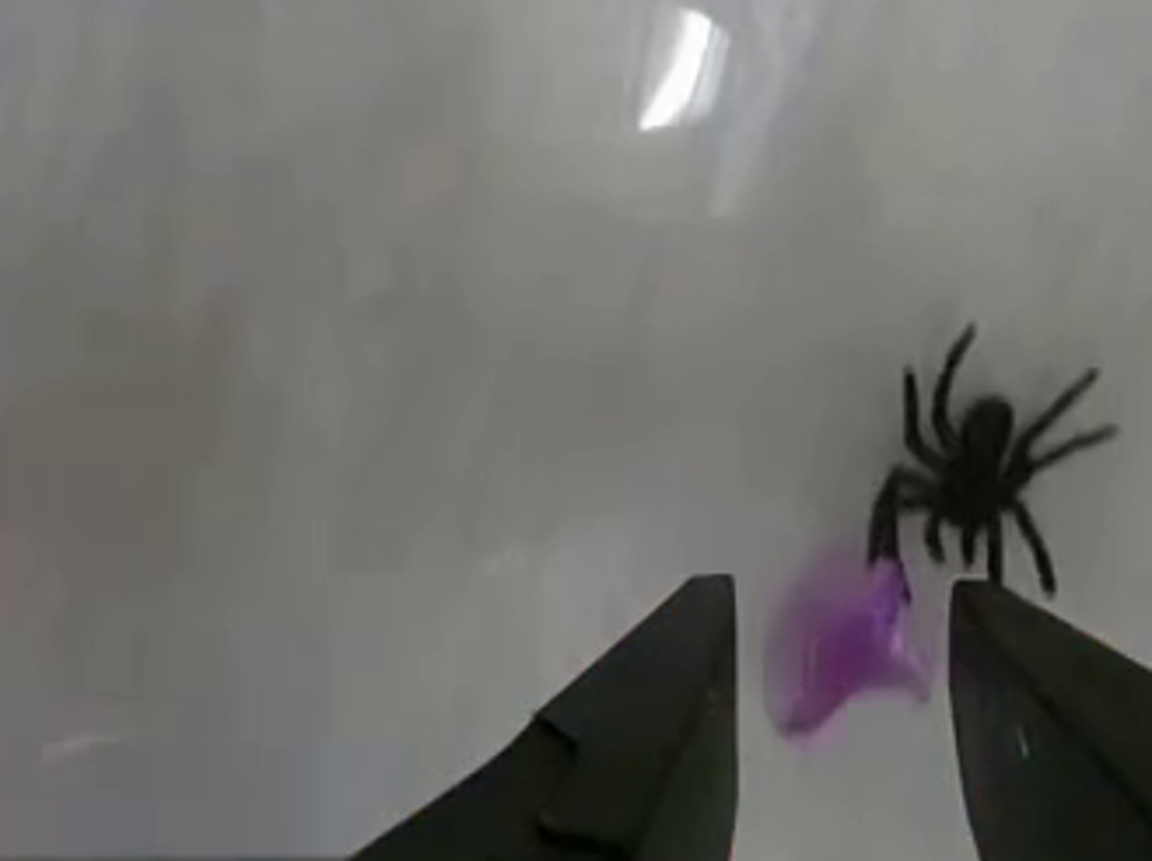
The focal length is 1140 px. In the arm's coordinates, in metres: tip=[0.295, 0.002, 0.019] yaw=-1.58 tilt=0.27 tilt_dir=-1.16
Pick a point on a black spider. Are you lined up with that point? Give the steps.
Black spider: at (982, 467)
Where the gripper would land: (776, 541)
Offset right in the picture ≈ 0.026 m
Offset up in the picture ≈ 0.007 m
Picture right, in the arm's axes = (cos(yaw), sin(yaw)) = (cos(-1.58), sin(-1.58)) = (-0.009, -1.000)
Picture up, in the arm's axes = (-sin(yaw), cos(yaw)) = (1.000, -0.009)
Move = offset right × picture right + offset up × picture up = 0.026 × (-0.009, -1.000) + 0.007 × (1.000, -0.009) = (0.007, -0.026) m
New position = tip + move = (0.295, 0.002) + (0.007, -0.026) = (0.302, -0.024) m
Length of the move = √(0.007² + (-0.026)²) = 0.027 m
Lined up (within 0.02 m)? 0.027 ≥ 0.02, so no
